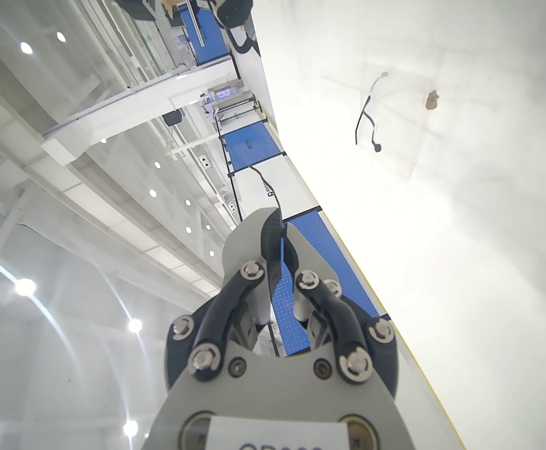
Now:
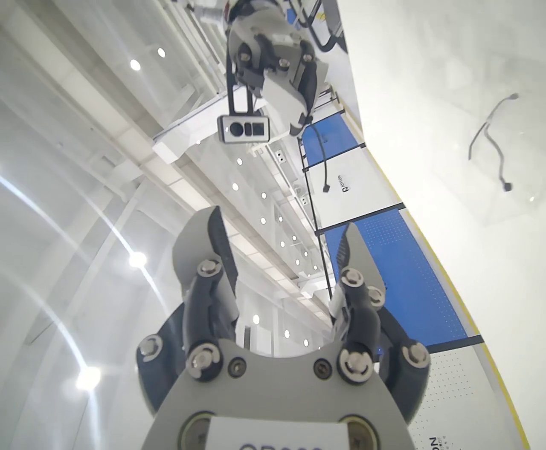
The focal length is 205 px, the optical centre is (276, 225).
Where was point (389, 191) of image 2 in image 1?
[309, 195]
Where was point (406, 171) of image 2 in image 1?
[313, 166]
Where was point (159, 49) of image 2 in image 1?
[58, 33]
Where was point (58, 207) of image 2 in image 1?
out of view
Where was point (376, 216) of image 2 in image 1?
[300, 218]
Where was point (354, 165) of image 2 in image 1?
[278, 172]
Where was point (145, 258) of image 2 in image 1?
[35, 285]
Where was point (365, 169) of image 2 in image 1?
[287, 176]
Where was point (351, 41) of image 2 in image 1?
[261, 41]
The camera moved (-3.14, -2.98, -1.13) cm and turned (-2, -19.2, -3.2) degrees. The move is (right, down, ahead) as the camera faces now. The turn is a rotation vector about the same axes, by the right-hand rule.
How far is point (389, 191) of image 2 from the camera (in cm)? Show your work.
In image 1: (309, 195)
Lens distortion: small
With the camera's turn undone = (309, 195) rotated by (2, 19.2, 3.2) degrees = (389, 188)
Parallax in y = 188 - 191 = -3 px, too small to triangulate
Depth ~ 252.9 cm
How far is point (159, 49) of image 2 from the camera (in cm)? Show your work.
In image 1: (58, 33)
Lens distortion: too large to triangulate
Depth ~ 396.3 cm
